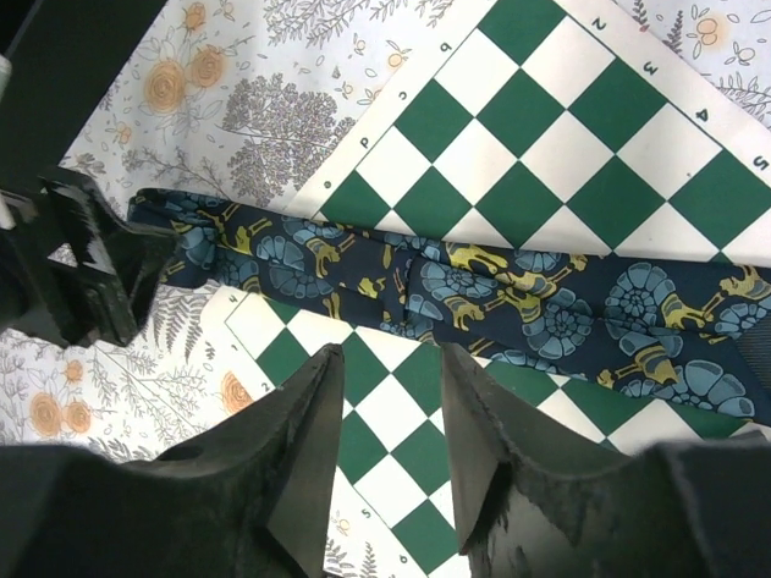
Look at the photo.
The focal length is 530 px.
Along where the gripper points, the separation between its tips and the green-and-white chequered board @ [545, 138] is 18 centimeters.
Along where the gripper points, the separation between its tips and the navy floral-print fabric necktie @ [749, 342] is 7 centimeters.
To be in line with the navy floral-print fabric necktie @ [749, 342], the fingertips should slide 18 centimeters to the right.
